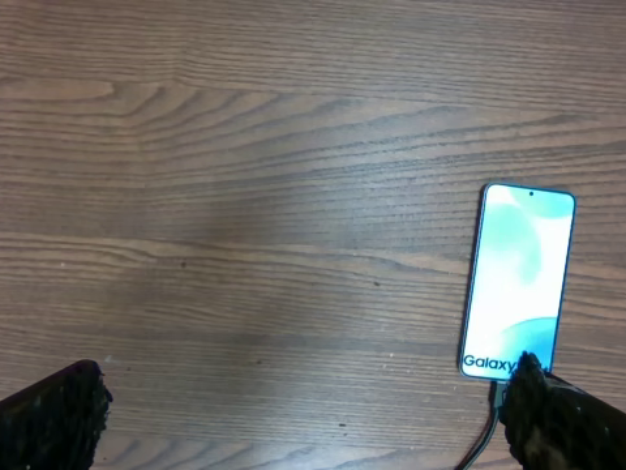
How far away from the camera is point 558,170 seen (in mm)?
347

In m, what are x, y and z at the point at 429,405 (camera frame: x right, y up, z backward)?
(0.097, -0.142, -0.351)

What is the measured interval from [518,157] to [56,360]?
41.2cm

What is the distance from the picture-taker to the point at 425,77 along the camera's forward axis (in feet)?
1.12

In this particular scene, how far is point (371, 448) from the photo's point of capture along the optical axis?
35.1 cm

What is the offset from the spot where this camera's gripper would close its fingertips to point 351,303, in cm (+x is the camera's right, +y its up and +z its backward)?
(3.2, -2.2, -25.1)

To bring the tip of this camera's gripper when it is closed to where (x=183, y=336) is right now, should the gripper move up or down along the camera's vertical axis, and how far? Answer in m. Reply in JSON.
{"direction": "down", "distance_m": 0.048}

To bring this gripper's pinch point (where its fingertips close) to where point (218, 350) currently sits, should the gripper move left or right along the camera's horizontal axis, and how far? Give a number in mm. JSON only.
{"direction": "left", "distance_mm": 76}

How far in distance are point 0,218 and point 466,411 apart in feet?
1.35

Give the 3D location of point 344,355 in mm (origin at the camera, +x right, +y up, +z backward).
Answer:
(26, -99, -348)

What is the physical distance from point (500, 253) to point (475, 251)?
0.062 feet

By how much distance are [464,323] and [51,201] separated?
35.0 centimetres

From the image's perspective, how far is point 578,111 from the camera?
13.60 inches

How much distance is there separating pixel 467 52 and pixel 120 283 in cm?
33.7

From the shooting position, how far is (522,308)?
34.1cm

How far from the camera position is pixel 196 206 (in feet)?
1.11

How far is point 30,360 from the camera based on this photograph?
1.120 ft

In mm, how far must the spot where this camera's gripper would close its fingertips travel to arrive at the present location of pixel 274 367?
264

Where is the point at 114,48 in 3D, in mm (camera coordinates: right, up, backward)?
(-158, 148, -334)

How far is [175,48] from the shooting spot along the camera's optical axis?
33.5 centimetres

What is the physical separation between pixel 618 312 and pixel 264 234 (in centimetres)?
30.4

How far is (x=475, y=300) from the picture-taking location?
0.34 meters
